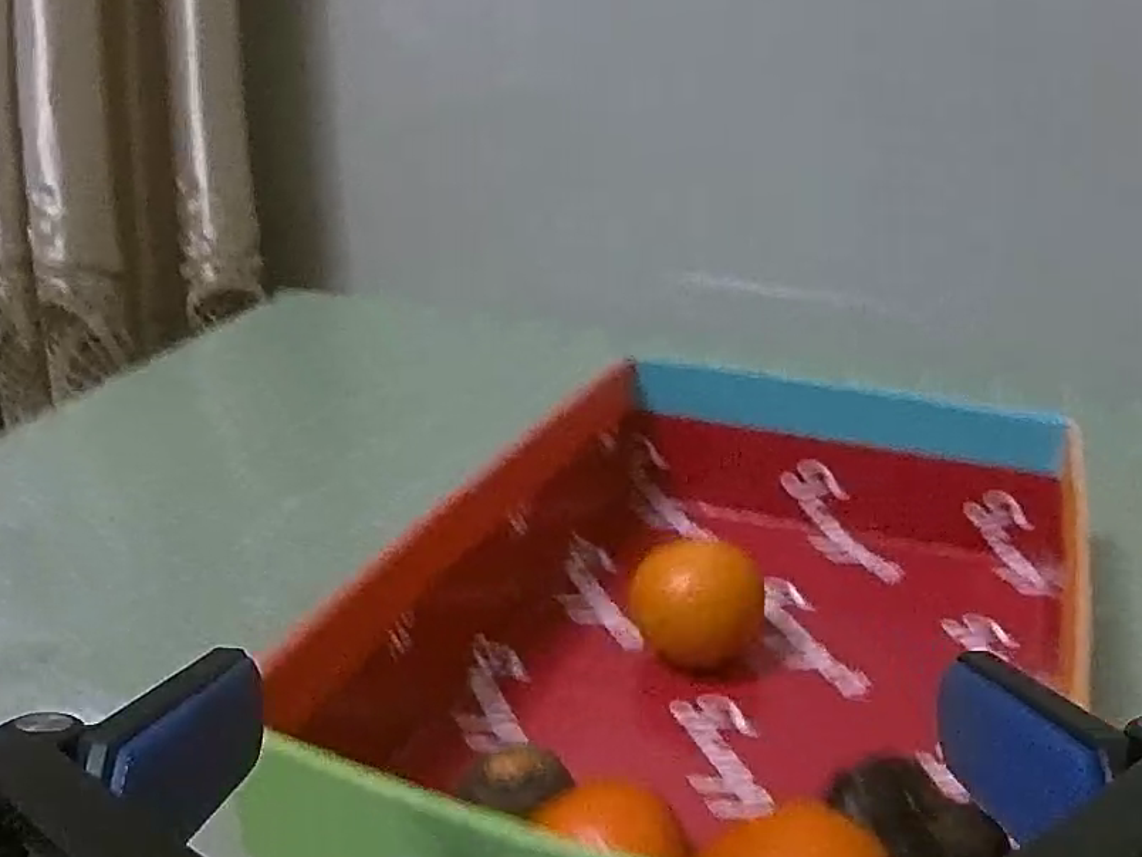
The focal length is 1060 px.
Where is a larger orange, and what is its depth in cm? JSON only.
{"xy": [617, 817], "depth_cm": 20.1}
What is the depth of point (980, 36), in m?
0.541
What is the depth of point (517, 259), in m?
0.705
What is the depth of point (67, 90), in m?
0.629
